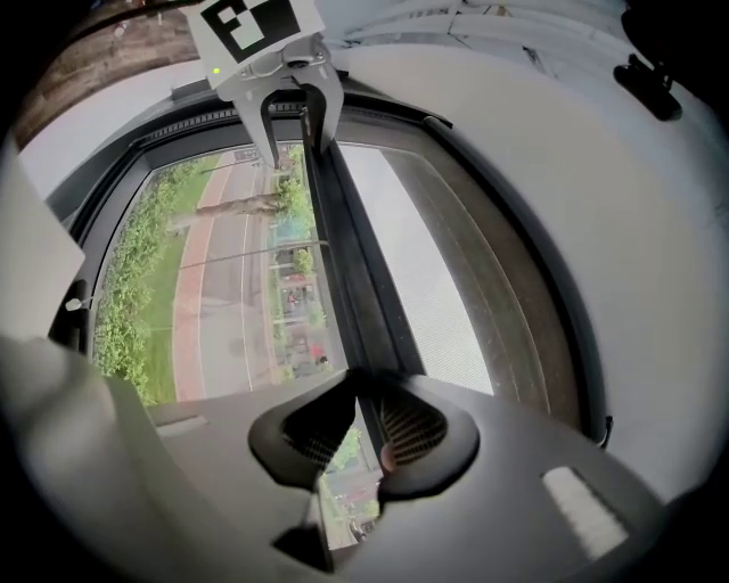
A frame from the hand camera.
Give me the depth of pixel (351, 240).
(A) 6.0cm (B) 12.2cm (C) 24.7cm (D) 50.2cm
(B)
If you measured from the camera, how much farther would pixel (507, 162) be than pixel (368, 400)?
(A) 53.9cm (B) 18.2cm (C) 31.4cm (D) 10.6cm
(B)
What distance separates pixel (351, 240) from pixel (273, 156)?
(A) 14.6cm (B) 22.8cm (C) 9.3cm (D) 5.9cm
(A)
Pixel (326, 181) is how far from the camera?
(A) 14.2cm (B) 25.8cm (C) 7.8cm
(A)
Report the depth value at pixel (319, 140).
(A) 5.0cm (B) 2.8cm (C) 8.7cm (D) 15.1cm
(D)
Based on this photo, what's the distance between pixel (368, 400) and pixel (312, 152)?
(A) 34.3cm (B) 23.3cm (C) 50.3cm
(B)
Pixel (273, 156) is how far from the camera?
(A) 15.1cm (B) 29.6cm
(A)
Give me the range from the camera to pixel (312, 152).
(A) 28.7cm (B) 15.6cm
(B)
